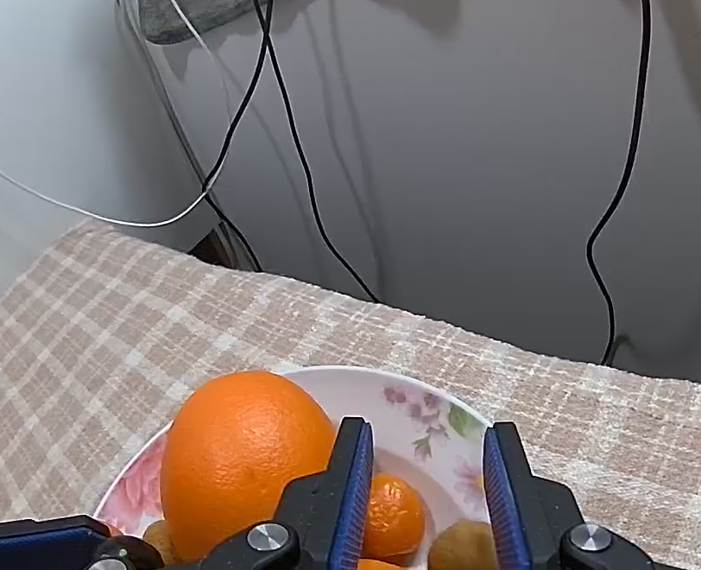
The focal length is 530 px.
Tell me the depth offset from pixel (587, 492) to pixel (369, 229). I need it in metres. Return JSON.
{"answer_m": 0.330}

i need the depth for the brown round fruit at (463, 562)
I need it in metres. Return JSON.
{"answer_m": 0.129}

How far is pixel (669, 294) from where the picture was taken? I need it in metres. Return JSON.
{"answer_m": 0.329}

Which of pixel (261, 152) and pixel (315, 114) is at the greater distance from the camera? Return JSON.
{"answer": "pixel (261, 152)"}

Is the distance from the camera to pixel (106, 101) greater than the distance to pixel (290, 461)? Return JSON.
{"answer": true}

